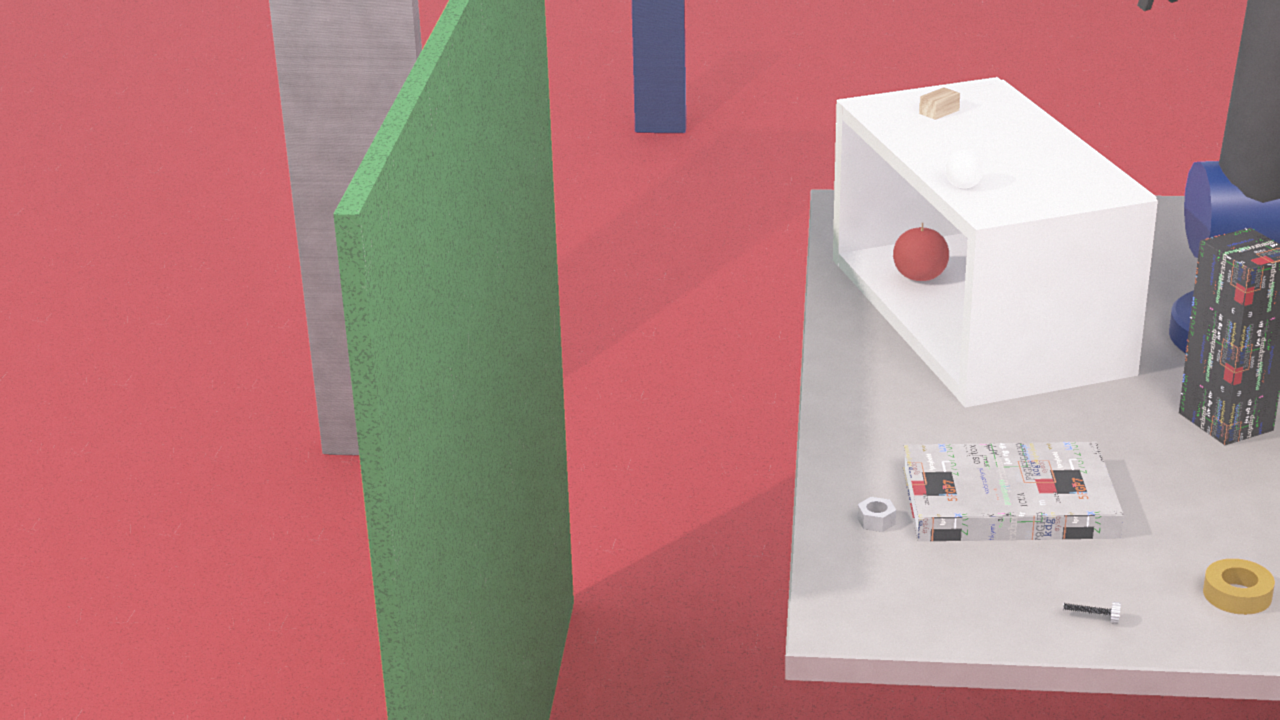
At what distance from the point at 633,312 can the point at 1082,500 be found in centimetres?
194.0

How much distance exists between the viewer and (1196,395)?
80.82 inches

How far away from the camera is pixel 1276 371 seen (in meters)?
2.02

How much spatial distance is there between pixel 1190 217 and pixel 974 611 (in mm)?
610

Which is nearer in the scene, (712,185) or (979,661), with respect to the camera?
(979,661)

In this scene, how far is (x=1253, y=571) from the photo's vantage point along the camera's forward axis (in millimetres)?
1807

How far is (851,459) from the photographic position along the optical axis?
2.02m

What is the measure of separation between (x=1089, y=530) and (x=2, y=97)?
361.8 centimetres

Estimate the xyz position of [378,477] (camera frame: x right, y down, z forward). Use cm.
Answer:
(-22.0, 9.9, 168.8)

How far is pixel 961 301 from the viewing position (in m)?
2.28

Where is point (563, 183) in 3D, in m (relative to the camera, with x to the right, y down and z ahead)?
(-0.164, -0.379, 4.306)

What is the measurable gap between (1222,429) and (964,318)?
11.06 inches

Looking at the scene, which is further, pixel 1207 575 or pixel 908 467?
pixel 908 467

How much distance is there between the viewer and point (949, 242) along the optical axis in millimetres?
2415

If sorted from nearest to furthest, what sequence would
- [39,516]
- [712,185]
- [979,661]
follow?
1. [979,661]
2. [39,516]
3. [712,185]

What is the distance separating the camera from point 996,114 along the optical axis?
7.453ft

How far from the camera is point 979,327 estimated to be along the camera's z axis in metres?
2.07
